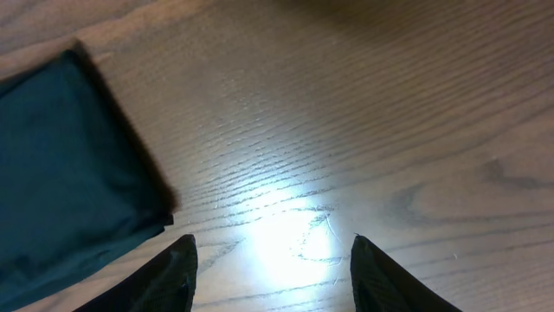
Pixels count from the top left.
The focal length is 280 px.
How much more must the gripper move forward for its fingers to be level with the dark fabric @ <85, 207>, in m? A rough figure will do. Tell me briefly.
The dark fabric @ <85, 207>: 0.12 m.

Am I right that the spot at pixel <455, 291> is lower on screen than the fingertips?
Yes.

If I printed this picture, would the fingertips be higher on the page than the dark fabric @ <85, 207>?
No.

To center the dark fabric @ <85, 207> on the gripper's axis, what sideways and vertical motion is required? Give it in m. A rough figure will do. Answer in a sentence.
Move the gripper 0.16 m to the left and 0.07 m down.

